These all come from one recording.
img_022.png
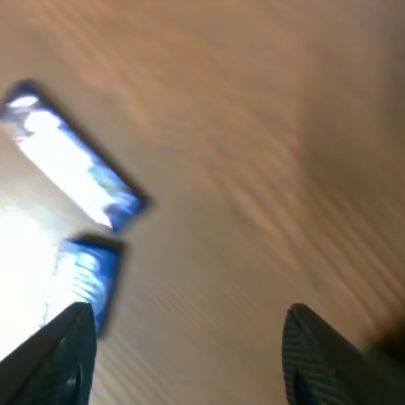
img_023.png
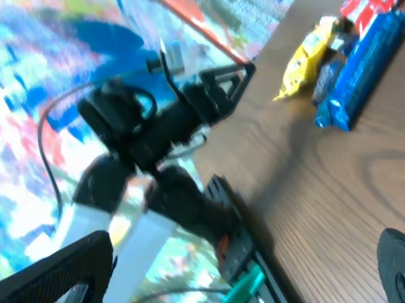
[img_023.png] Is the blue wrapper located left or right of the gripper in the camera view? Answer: right
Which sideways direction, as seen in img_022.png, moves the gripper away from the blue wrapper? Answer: right
